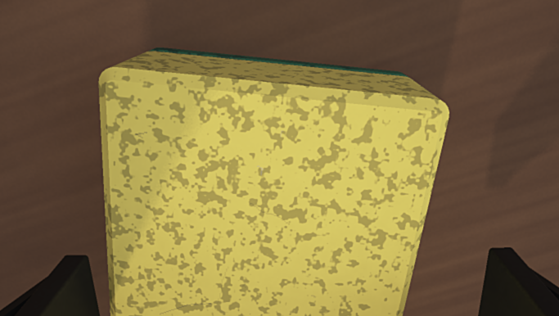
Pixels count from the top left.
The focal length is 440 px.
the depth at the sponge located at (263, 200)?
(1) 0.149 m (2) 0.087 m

(2)

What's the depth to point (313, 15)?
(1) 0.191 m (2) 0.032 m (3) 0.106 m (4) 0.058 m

(3)

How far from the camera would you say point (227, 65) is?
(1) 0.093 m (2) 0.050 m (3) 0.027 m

(1)

